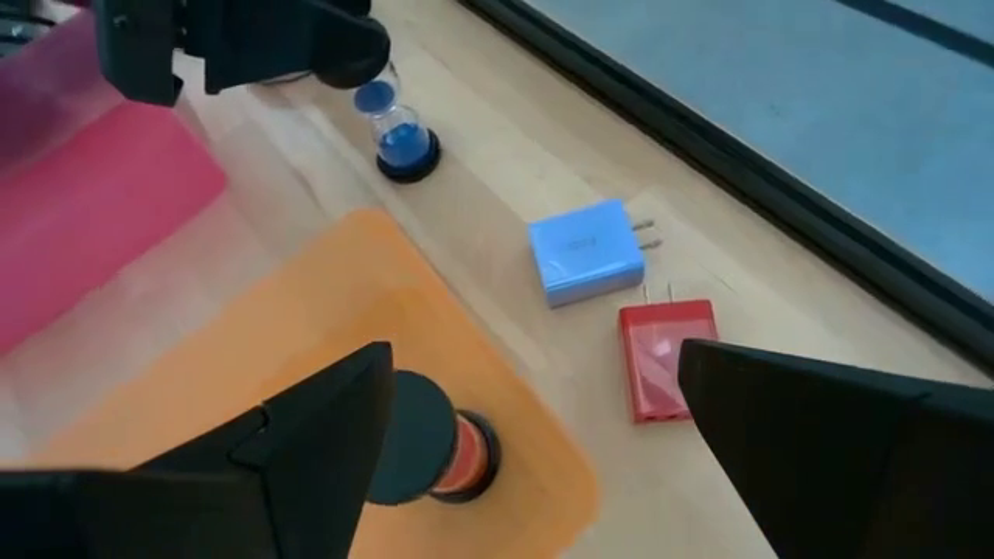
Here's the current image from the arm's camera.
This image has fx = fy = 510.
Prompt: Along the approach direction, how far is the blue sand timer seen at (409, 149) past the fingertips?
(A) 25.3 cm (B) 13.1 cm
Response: (A) 25.3 cm

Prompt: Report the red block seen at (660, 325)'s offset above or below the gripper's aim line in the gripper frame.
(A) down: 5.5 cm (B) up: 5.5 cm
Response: (A) down: 5.5 cm

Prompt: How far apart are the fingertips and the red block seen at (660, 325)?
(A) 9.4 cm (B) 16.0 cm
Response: (B) 16.0 cm

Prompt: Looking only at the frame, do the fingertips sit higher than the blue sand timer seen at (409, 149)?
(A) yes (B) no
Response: (B) no

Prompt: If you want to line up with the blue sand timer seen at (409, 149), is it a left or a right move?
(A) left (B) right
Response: (A) left

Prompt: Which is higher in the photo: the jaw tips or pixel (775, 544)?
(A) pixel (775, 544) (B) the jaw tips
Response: (B) the jaw tips

